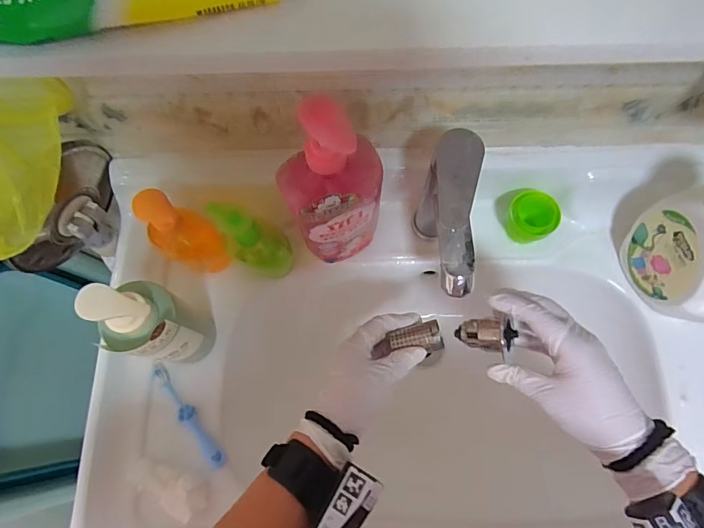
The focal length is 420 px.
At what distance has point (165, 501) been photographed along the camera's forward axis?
1.527 feet

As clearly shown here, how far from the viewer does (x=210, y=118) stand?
0.455m

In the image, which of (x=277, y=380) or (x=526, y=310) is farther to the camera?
(x=277, y=380)

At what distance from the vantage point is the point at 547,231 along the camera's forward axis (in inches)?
20.53

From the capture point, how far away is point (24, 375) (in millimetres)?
789

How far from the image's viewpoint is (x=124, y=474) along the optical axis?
47.7 cm

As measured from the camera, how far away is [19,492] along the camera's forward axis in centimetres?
74.4

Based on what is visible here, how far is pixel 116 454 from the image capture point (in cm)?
48.0

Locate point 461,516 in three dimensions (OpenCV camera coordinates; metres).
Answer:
(0.151, 0.348, 0.583)

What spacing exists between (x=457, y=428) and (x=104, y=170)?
1.943 feet

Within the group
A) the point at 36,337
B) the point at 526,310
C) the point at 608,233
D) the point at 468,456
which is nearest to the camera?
the point at 526,310

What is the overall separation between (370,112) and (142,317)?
0.976 feet

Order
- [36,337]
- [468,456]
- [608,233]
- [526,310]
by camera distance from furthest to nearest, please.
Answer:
[36,337]
[468,456]
[608,233]
[526,310]

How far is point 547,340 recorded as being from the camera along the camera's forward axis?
1.124 ft

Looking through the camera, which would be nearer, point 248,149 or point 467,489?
point 248,149

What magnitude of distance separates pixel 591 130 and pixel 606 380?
28.7 centimetres

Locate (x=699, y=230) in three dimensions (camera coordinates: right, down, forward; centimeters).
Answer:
(34.5, -3.3, 42.0)

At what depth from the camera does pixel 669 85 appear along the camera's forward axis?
40.5 cm

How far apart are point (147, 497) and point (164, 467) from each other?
0.115 feet

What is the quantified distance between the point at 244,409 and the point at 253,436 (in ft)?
0.112

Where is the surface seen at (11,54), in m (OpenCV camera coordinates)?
(-0.177, -0.109, 0.219)

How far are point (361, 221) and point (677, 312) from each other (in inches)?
15.35
